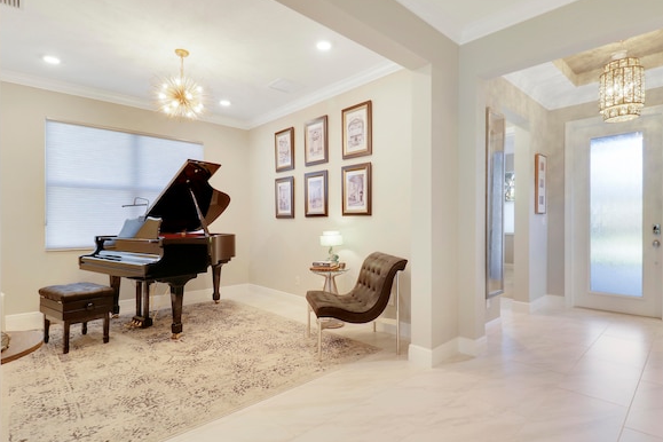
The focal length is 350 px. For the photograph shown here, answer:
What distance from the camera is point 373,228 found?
4.24 m

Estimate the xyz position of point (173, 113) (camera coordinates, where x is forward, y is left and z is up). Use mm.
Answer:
(3913, 1708, 1155)

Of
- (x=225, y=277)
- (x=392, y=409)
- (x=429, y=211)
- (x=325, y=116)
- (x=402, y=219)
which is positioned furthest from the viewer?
(x=225, y=277)

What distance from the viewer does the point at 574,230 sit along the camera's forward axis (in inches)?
196

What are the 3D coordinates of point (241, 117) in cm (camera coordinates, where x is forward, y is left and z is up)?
(614, 154, 176)

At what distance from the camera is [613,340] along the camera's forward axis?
3.53 metres

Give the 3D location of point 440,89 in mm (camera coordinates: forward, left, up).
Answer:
(3090, -953, 1141)

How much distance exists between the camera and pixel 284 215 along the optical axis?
563cm

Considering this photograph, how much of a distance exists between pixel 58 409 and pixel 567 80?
6.09 metres

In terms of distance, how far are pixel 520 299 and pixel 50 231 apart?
6.25 m

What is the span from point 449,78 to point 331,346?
2.77 m

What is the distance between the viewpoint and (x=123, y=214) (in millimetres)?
5169

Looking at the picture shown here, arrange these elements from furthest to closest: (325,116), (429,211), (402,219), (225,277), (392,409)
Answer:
(225,277)
(325,116)
(402,219)
(429,211)
(392,409)

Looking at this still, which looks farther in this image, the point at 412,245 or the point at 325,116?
the point at 325,116

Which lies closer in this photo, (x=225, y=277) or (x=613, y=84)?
(x=613, y=84)

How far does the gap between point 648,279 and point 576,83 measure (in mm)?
2716

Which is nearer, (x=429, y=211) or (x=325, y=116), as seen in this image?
(x=429, y=211)

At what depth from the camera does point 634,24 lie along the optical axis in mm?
2325

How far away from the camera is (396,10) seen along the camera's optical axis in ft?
8.74

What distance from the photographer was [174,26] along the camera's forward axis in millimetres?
3275

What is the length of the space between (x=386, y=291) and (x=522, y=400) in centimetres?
139

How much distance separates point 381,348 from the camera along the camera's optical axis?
11.4 ft

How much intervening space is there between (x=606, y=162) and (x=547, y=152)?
2.41 feet
